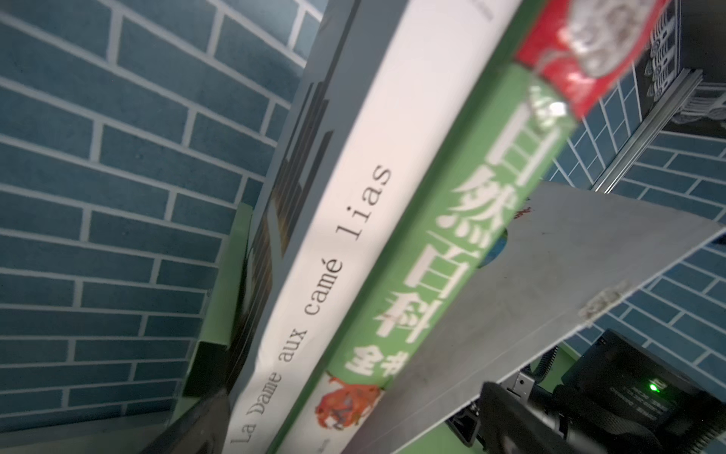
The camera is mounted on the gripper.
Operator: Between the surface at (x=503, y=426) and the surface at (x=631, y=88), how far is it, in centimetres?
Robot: 80.8 centimetres
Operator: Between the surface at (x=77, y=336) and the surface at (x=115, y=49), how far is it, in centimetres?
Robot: 30.9 centimetres
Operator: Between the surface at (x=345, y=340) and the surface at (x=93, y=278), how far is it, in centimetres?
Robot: 35.9 centimetres
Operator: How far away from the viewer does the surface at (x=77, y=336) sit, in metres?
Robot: 0.310 metres
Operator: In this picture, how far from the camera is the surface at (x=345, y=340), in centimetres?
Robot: 8.2 centimetres
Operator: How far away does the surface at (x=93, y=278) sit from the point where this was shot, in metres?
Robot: 0.288 metres
